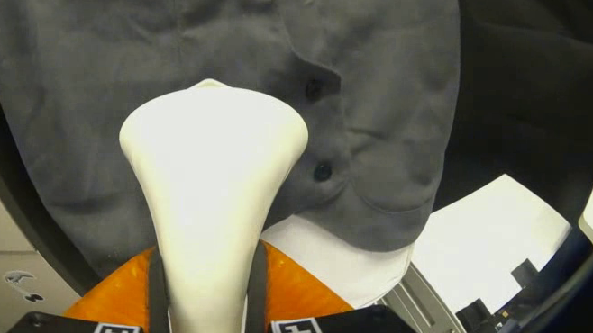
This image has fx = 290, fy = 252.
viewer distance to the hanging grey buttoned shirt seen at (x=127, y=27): 15.2 cm
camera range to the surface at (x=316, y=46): 20.5 cm
